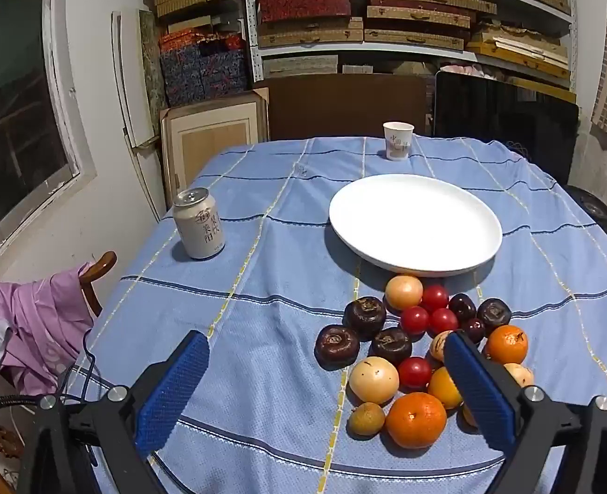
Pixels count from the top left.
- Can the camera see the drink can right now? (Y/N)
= Y.
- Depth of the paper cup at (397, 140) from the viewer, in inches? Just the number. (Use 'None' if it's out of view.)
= 23.6
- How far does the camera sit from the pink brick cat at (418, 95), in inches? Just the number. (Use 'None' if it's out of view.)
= None
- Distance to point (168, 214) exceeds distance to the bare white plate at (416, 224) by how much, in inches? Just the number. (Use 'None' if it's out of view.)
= 4.2
